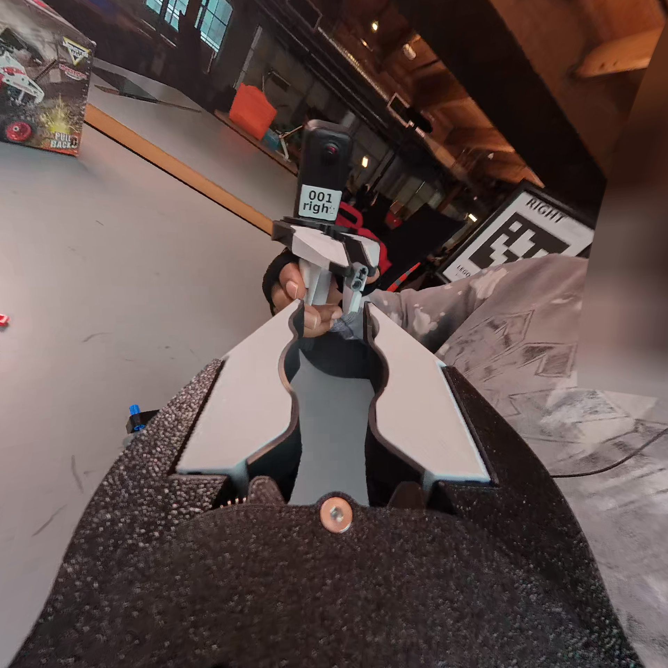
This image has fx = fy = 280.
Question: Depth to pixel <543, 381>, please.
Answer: about 260 millimeters

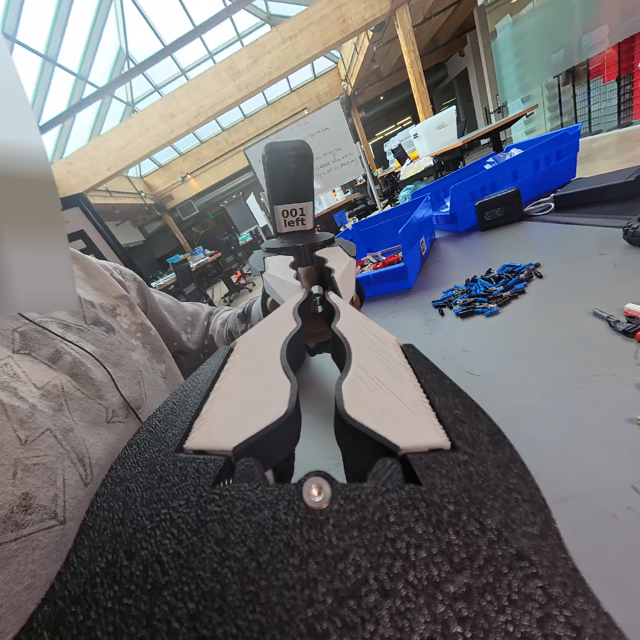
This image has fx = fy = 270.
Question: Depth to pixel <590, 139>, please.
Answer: about 3634 millimeters

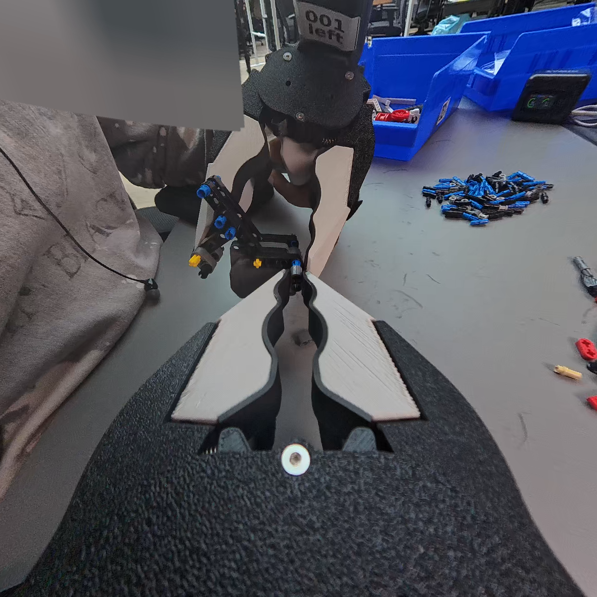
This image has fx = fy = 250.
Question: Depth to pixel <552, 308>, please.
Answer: about 198 millimeters

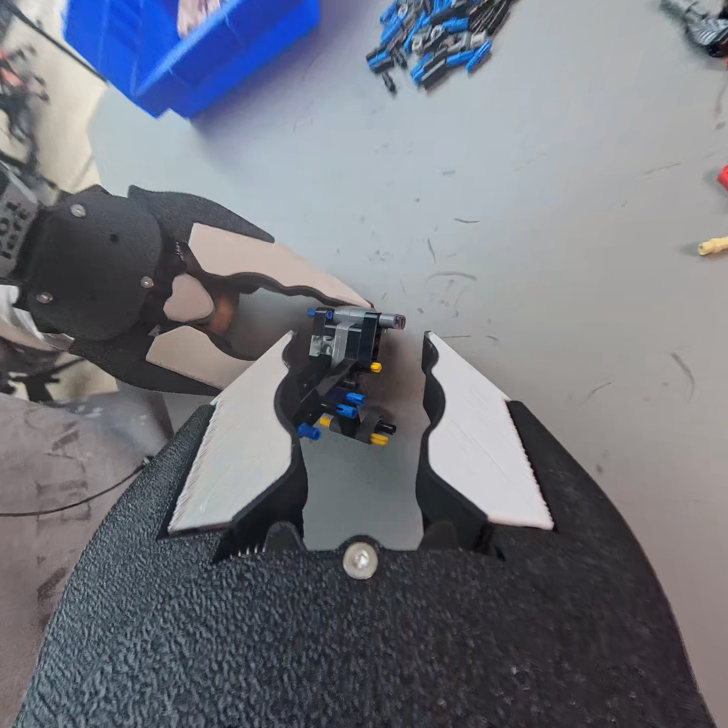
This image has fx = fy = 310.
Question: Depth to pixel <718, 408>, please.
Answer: about 122 millimeters

